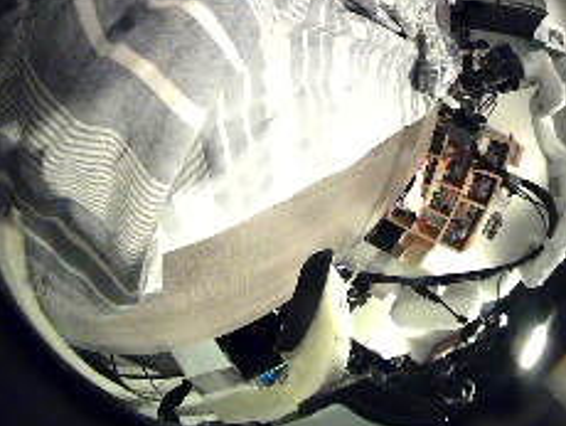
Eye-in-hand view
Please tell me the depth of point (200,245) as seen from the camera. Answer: 5 inches
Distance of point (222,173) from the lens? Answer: 4 inches
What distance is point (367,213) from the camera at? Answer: 14 inches
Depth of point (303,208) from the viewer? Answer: 8 inches
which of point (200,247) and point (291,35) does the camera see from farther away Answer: Point (200,247)
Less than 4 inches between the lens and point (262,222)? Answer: No
